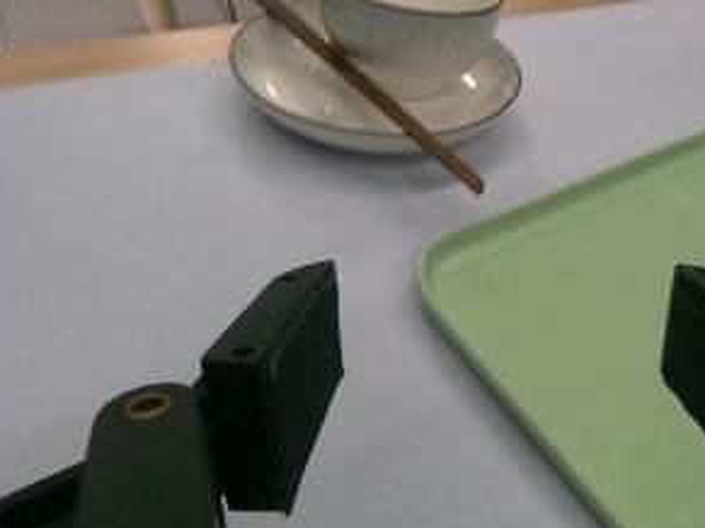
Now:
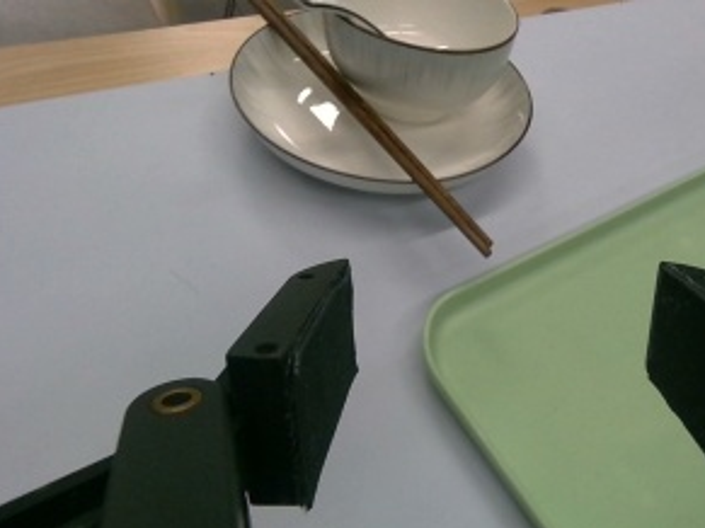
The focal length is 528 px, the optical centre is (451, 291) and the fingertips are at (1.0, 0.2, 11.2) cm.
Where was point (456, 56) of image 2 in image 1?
[445, 20]
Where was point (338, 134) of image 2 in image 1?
[334, 105]
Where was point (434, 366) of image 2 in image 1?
[432, 301]
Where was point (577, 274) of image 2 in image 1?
[573, 223]
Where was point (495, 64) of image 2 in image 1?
[483, 33]
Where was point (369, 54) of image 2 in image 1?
[361, 23]
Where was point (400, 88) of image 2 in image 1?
[393, 55]
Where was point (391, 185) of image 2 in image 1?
[385, 140]
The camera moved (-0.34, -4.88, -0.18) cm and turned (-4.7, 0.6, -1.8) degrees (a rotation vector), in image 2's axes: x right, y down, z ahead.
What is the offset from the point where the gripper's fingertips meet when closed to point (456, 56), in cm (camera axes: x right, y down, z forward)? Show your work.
In image 1: (445, 20)
Lens distortion: small
Without the rotation = (445, 20) rotated by (4.7, -0.6, 1.8) degrees = (449, -37)
Disparity in y = -37 − 56 = -93 px
Pixels from centre = -37 − 291 = -328 px
Depth = (focal length × move down − pixels from centre × move ahead) ÷ disparity = (528 × (-4.88) − (-328) × (-0.18)) ÷ (-93) = (-2576.64 − 59.04) ÷ (-93) = -2635.68 ÷ (-93) = 28.3 cm
Right of the camera = (x − centre x) × depth ÷ focal length = (456 − 451) × 28.3 ÷ 528 = 0.3 cm
Down from the camera = (y − centre y) × depth ÷ focal length = (56 − 291) × 28.3 ÷ 528 = -12.6 cm
From the fingertips = (right, down, depth) − fingertips = (0.3, -12.6, 28.3) − (1.0, 0.2, 11.2) = (-0.7, -12.8, 17.1) cm
Between the fingers? no
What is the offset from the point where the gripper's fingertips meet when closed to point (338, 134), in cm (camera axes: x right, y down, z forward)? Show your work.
In image 1: (334, 105)
Lens distortion: small
Without the rotation = (334, 105) rotated by (4.7, -0.6, 1.8) degrees = (331, 50)
Disparity in y = 50 − 134 = -84 px
Pixels from centre = 50 − 291 = -241 px
Depth = (focal length × move down − pixels from centre × move ahead) ÷ disparity = (528 × (-4.88) − (-241) × (-0.18)) ÷ (-84) = (-2576.64 − 43.38) ÷ (-84) = -2620.02 ÷ (-84) = 31.2 cm
Right of the camera = (x − centre x) × depth ÷ focal length = (338 − 451) × 31.2 ÷ 528 = -6.7 cm
Down from the camera = (y − centre y) × depth ÷ focal length = (134 − 291) × 31.2 ÷ 528 = -9.3 cm
From the fingertips = (right, down, depth) − fingertips = (-6.7, -9.3, 31.2) − (1.0, 0.2, 11.2) = (-7.7, -9.5, 20.0) cm
Between the fingers? no
